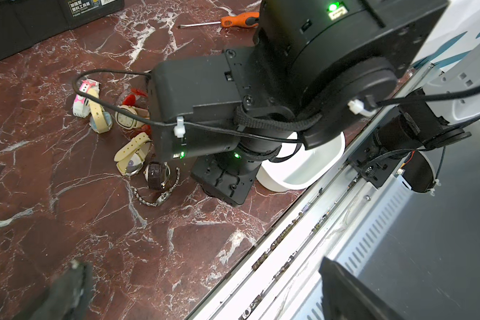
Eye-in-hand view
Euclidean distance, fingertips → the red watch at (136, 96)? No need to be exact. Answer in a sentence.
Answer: Right now, the red watch at (136, 96) is 38 cm from the gripper tips.
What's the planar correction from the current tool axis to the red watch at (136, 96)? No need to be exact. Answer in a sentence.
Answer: In the gripper's frame, pointing the fingers straight at the red watch at (136, 96) calls for a shift of 13 cm left and 5 cm down.
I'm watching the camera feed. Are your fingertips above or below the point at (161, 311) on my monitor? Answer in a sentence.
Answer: The fingertips appear above the point at (161, 311) in the shot.
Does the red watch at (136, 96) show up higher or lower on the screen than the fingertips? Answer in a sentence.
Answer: The red watch at (136, 96) is higher in the image.
